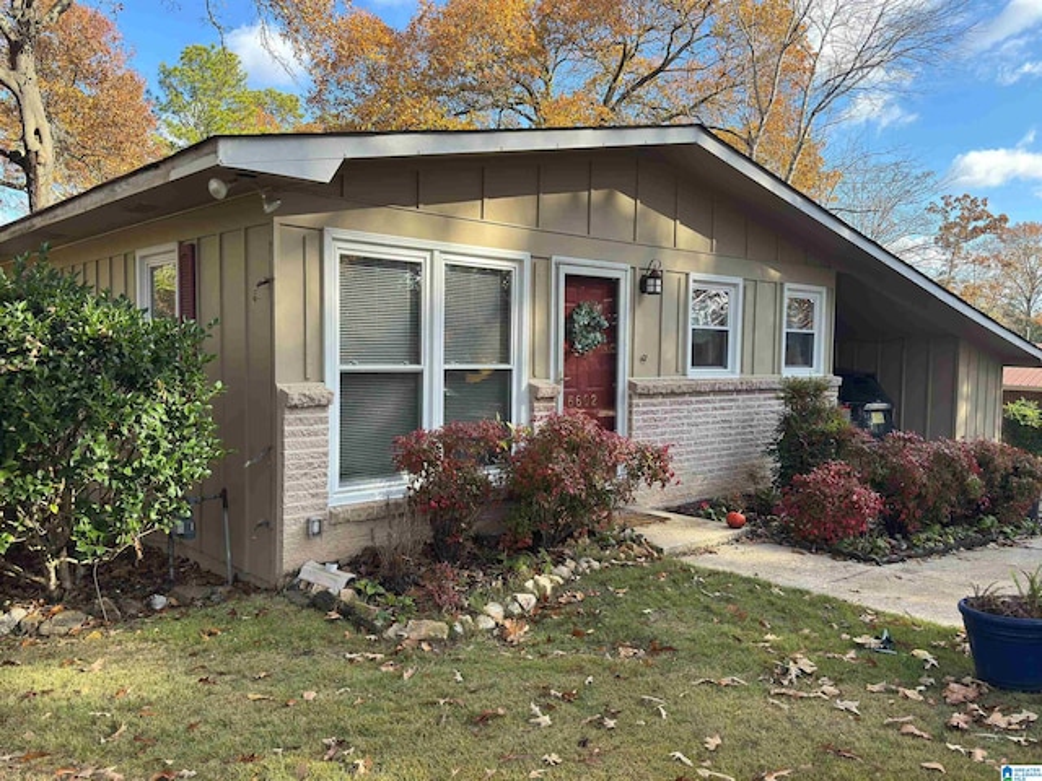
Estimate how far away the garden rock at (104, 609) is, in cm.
487.9
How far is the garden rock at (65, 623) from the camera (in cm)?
461.7
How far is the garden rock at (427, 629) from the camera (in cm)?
443.0
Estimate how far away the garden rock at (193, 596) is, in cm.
536.3
